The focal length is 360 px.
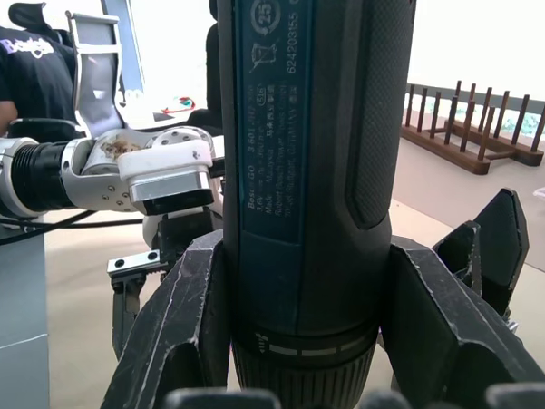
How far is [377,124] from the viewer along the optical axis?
0.062 meters

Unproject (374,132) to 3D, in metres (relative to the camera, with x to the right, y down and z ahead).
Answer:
(0.018, -0.013, 0.062)

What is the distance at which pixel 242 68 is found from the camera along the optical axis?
0.205ft

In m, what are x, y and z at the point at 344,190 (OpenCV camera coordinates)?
(0.013, -0.002, 0.064)

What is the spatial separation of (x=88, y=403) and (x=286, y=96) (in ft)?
0.789

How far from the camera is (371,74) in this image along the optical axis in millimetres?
60

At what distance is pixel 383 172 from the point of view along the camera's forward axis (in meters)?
0.066

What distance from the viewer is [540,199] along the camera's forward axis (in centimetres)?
43.4

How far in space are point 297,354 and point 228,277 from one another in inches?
0.87

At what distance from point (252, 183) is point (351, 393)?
58 mm

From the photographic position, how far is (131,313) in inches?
7.17

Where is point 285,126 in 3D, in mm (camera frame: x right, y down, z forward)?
(2, -13, 61)

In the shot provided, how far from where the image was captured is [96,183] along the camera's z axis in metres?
0.271

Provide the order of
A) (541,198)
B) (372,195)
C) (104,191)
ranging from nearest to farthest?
(372,195), (104,191), (541,198)

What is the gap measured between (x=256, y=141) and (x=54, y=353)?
268 millimetres

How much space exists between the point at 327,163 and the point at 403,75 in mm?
22

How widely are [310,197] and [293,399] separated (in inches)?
2.00

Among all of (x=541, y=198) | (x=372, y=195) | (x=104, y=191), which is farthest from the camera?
(x=541, y=198)

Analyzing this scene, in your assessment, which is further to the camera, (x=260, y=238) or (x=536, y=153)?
(x=536, y=153)

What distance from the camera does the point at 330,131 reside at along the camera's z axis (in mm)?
60

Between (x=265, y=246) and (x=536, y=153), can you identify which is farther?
(x=536, y=153)

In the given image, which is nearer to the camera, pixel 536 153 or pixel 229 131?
pixel 229 131

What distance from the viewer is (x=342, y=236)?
6.6 cm
